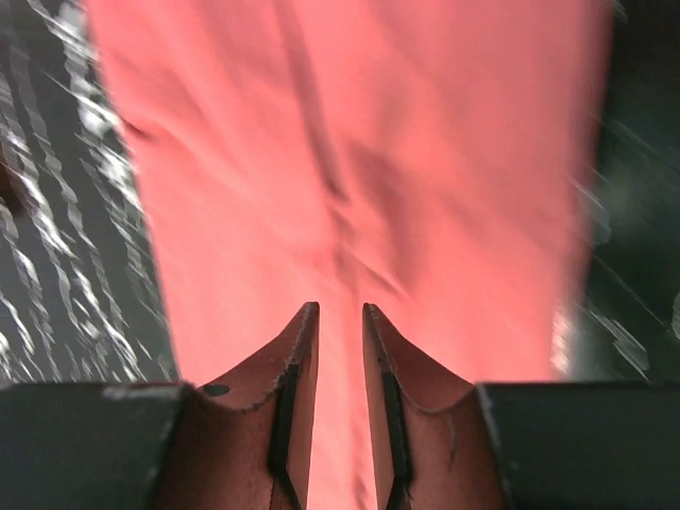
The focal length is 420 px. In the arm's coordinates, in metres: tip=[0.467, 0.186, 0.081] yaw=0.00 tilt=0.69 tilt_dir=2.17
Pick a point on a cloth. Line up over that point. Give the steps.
Cloth: pixel (386, 153)
Where the gripper would land: (394, 264)
Gap right in the picture ≈ -0.005 m
Gap up in the picture ≈ 0.052 m
Picture right, in the arm's axes = (cos(yaw), sin(yaw)) = (cos(0.00), sin(0.00)) = (1.000, 0.000)
Picture up, in the arm's axes = (-sin(yaw), cos(yaw)) = (0.000, 1.000)
Move = gap right * picture right + gap up * picture up = -0.005 * (1.000, 0.000) + 0.052 * (0.000, 1.000) = (-0.005, 0.052) m
New position = tip + move = (0.467, 0.186) + (-0.005, 0.052) = (0.462, 0.238) m
Distance to move = sqrt((-0.005)^2 + 0.052^2) = 0.052 m
Lined up to begin with (within 0.02 m)? 0.052 >= 0.02, so no
